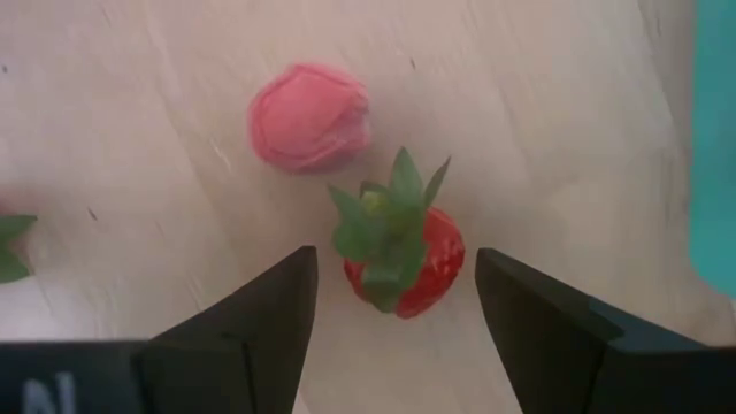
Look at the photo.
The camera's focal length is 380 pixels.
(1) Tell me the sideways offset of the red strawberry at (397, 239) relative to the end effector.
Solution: Left 0.2 cm
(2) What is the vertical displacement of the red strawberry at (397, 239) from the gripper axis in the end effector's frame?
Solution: Up 1.0 cm
